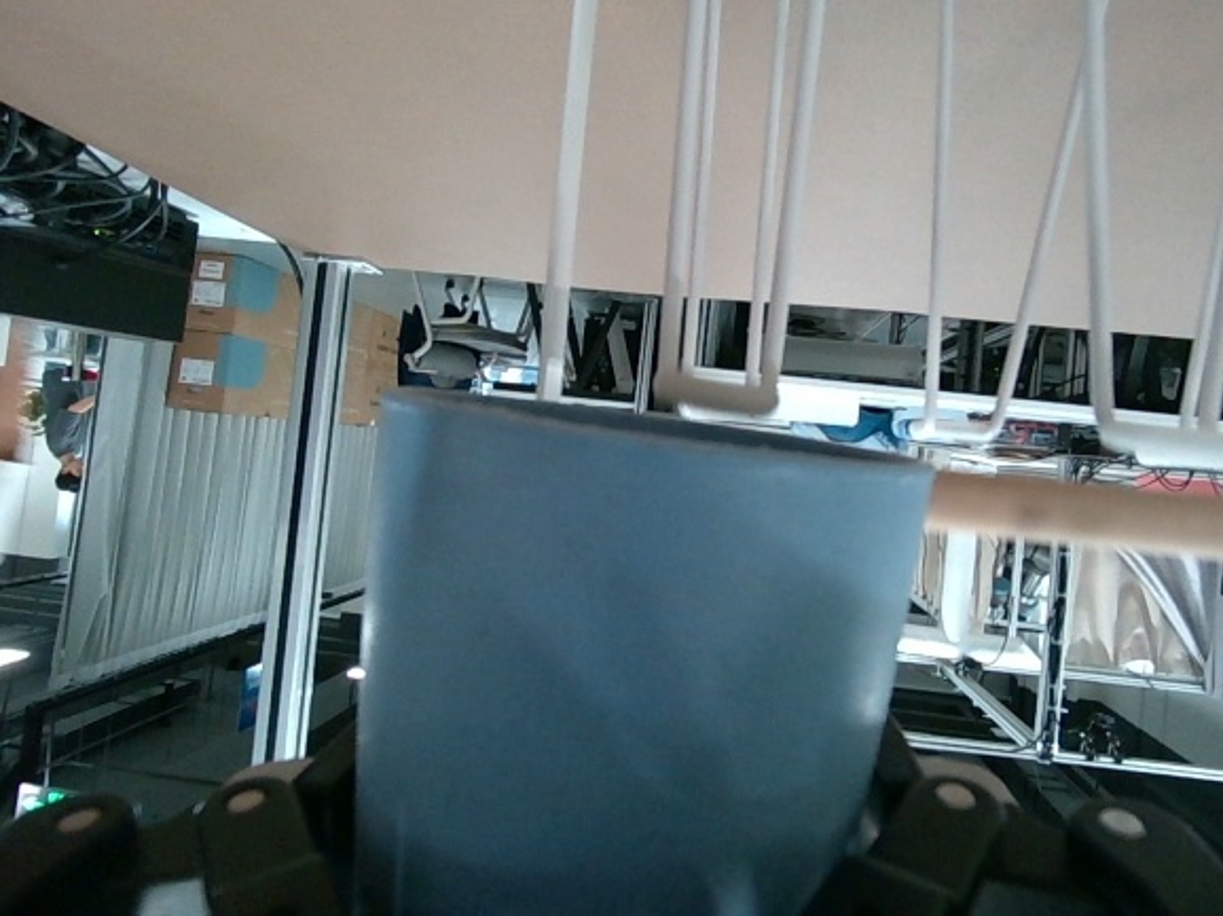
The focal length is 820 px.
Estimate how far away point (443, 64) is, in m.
0.378
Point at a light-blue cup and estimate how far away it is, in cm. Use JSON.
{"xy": [631, 629], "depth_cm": 9.0}
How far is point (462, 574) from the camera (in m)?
0.092
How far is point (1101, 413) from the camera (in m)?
0.242
